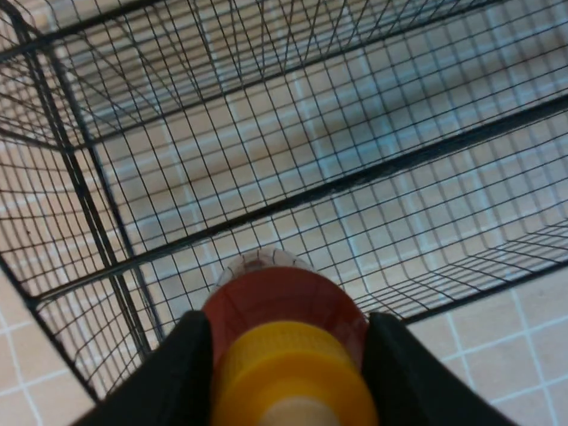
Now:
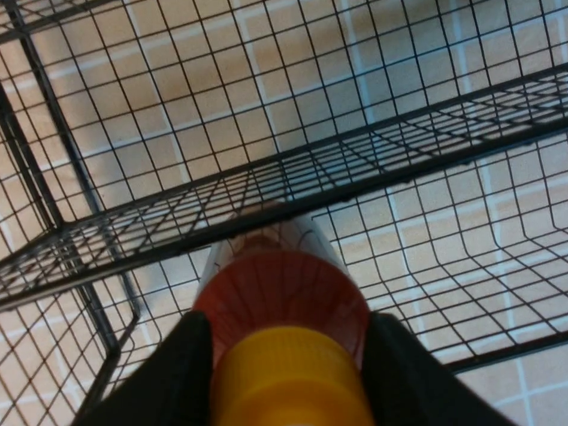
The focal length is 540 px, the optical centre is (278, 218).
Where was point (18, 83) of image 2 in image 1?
[94, 173]
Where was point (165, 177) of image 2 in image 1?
[190, 230]
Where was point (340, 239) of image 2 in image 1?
hidden
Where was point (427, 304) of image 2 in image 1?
hidden
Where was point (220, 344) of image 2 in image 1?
on the gripper
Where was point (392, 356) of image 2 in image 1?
on the gripper
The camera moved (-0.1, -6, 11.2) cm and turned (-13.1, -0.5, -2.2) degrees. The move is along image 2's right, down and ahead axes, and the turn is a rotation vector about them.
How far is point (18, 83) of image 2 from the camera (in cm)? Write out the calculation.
In image 1: (94, 173)
Lens distortion: small
Without the rotation = (94, 173) rotated by (13.1, 0.5, 2.2) degrees = (95, 37)
Parallax in x = 95 - 18 = 77 px
Pixels from centre = 95 - 278 = -183 px
Depth = (focal length * move right - pixels from centre * move ahead) / parallax = (540 * (-0.1) - (-183) * 11.2) / 77 = (-54 - (-2049.6)) / 77 = 1995.6 / 77 = 25.9 cm
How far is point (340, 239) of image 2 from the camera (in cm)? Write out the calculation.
In image 1: hidden, so can't triangulate
Depth: about 28.3 cm
